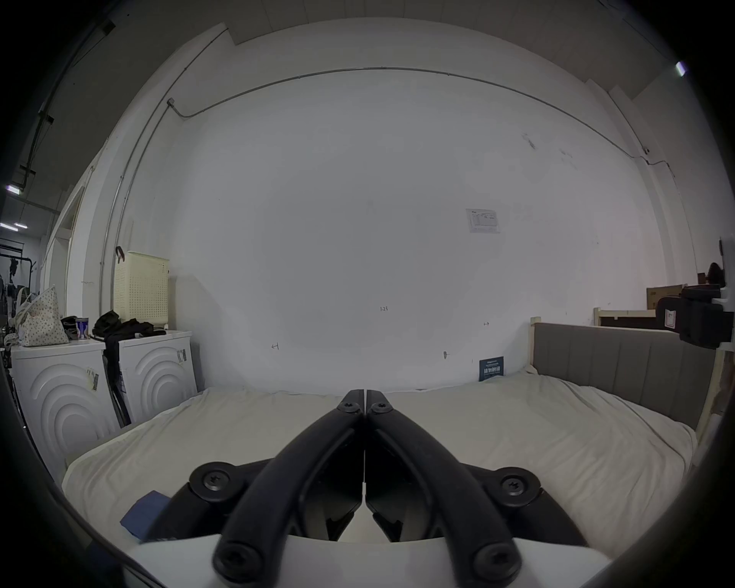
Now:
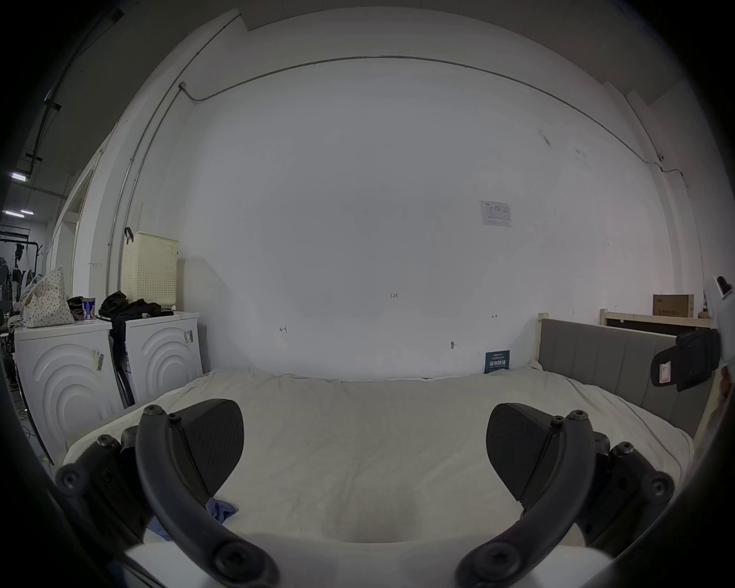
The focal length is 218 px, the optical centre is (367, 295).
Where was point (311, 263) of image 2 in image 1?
[300, 280]
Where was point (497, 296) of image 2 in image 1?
[487, 304]
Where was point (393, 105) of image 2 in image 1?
[377, 117]
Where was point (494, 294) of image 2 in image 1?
[484, 302]
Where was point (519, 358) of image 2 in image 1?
[513, 364]
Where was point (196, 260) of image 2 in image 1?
[187, 279]
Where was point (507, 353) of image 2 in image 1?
[501, 359]
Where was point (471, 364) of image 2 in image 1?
[465, 372]
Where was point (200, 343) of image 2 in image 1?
[193, 362]
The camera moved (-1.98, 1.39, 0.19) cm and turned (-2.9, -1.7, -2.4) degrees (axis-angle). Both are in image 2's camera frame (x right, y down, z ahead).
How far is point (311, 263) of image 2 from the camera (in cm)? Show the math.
In image 1: (300, 280)
Lens distortion: small
Without the rotation = (300, 280) rotated by (2.9, 1.7, 2.4) degrees = (308, 266)
Parallax in x = 308 - 311 = -3 px, too small to triangulate
Depth by eye ≈ 111.7 cm
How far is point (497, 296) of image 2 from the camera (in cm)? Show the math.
In image 1: (487, 304)
Lens distortion: too large to triangulate
Depth by eye ≈ 108.6 cm
